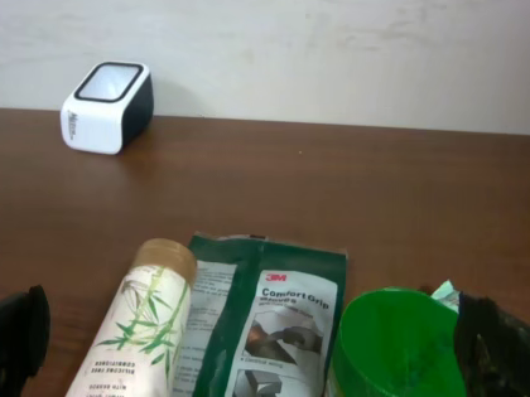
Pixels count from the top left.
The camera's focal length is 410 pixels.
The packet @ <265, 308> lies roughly 21 cm from the fingertips.
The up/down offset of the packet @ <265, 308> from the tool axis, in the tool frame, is 14 cm down.
